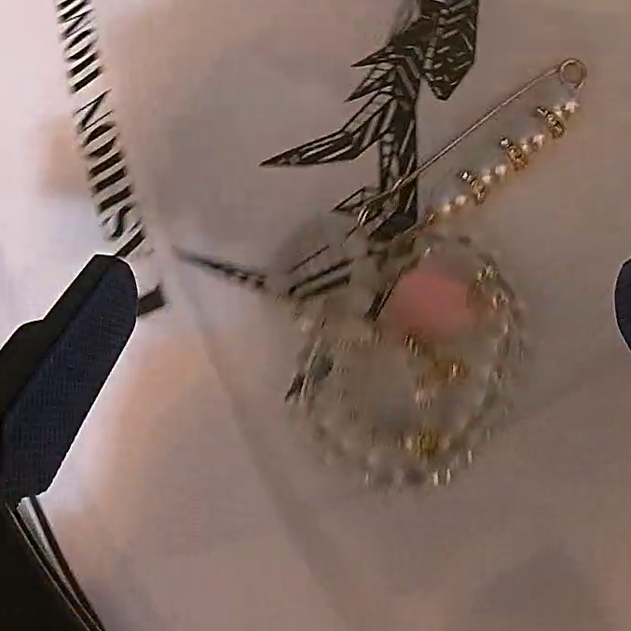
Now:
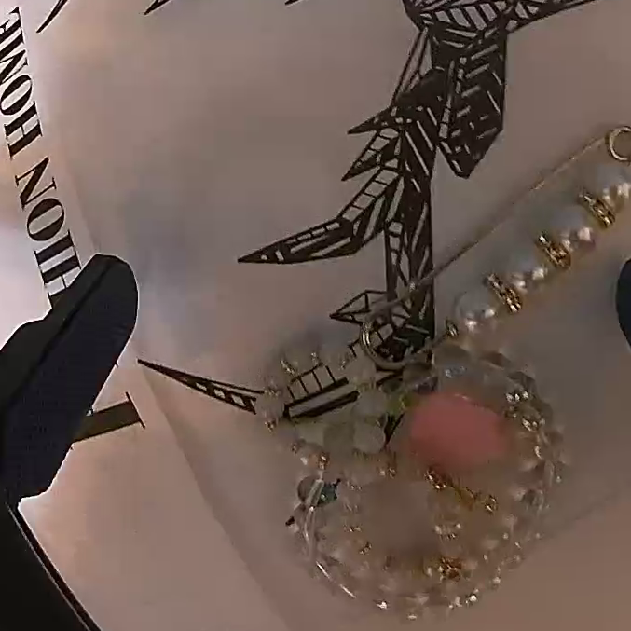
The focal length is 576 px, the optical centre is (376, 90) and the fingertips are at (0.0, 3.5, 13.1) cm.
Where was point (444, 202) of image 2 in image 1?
[426, 117]
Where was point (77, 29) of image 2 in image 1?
out of view
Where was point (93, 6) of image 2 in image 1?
out of view
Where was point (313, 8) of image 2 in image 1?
out of view
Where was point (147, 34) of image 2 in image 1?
out of view
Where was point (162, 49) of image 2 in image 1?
[207, 6]
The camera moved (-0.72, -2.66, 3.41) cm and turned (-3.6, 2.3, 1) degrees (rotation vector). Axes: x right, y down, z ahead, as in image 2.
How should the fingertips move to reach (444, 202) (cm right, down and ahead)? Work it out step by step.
Same point in image 1: (426, 117)
Lens distortion: small
Without the rotation = (426, 117) rotated by (3.6, -2.3, -1) degrees = (403, 80)
Parallax in y = 80 - 202 = -122 px
Pixels from centre = 80 - 90 = -10 px
Depth = (focal length · move down - pixels from centre · move ahead) / parallax = (576 · (-2.66) - (-10) · 3.41) / (-122) = (-1532.16 - (-34.1)) / (-122) = -1498.06 / (-122) = 12.3 cm
Right of the camera = (x - centre x) · depth / focal length = (444 - 376) · 12.3 / 576 = 1.5 cm
Down from the camera = (y - centre y) · depth / focal length = (202 - 90) · 12.3 / 576 = 2.4 cm
Offset = (right, down, depth) - fingertips = (1.5, 2.4, 12.3) - (0.0, 3.5, 13.1) = (1.5, -1.1, -0.8) cm
Is that point where the fingertips would close? maybe
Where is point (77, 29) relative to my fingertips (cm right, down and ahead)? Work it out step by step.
Same point in image 1: out of view, so can't triangulate
Depth by eye ≈ 14.5 cm
Right of the camera ≈ -8.4 cm
Down from the camera ≈ -1.7 cm
Offset = (right, down, depth) - fingertips = (-8.4, -1.7, 14.5) - (0.0, 3.5, 13.1) = (-8.4, -5.2, 1.4) cm
Is that point where the fingertips would close? no
